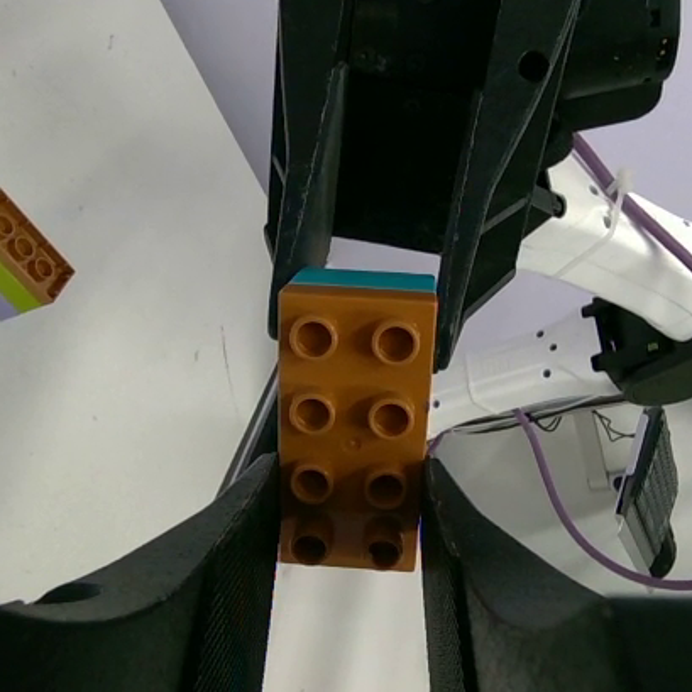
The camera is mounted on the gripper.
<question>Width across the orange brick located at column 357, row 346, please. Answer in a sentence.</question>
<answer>Edge to edge, the orange brick located at column 357, row 346 spans 0.028 meters.</answer>
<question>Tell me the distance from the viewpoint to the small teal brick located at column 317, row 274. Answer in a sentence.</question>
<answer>The small teal brick located at column 317, row 274 has a depth from the camera of 0.138 meters.</answer>
